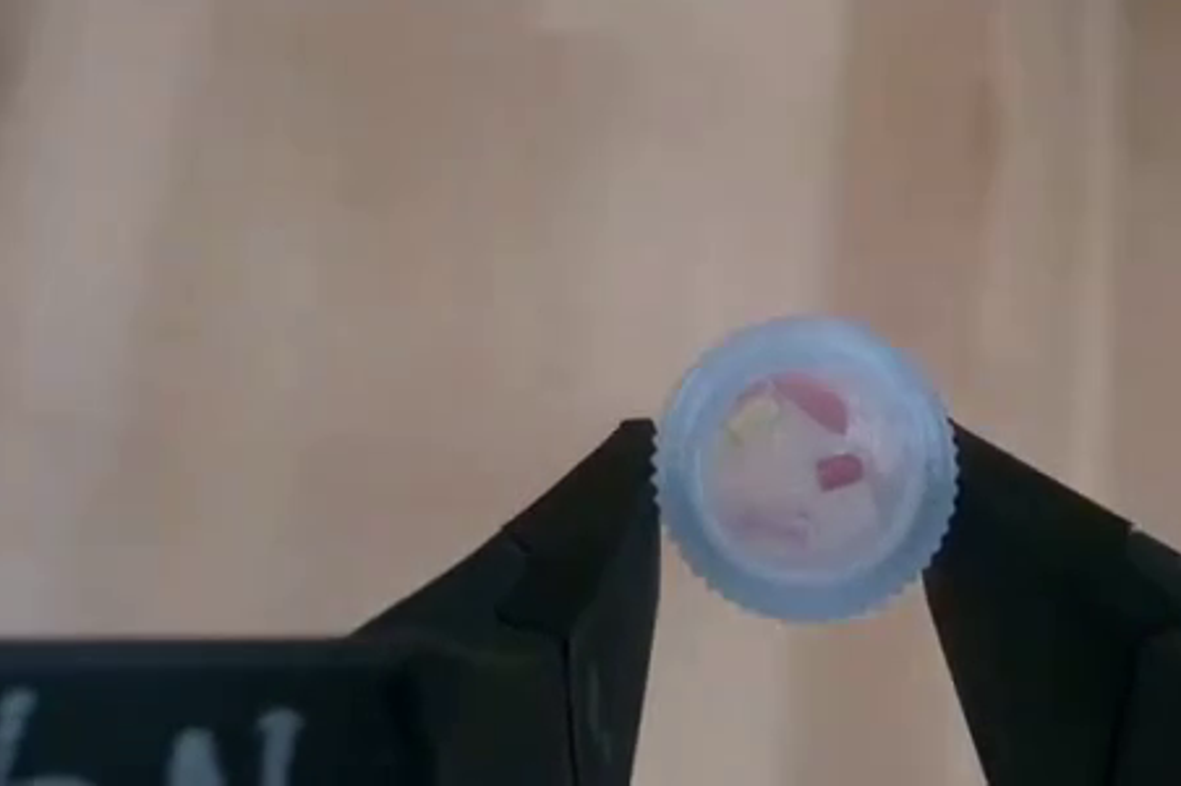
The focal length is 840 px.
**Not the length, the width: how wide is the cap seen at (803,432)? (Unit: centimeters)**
Approximately 3.1 centimeters.

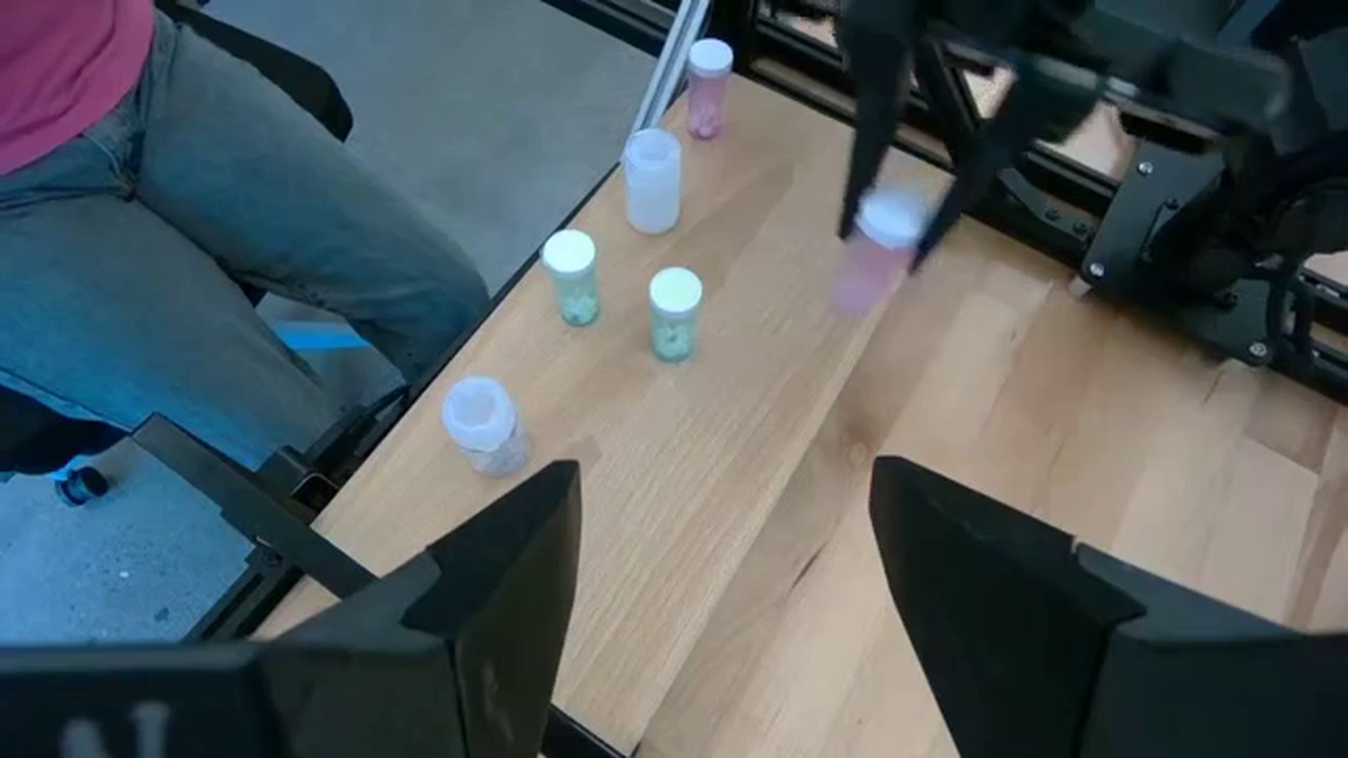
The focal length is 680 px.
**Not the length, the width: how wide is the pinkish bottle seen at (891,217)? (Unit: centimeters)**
Approximately 2.4 centimeters.

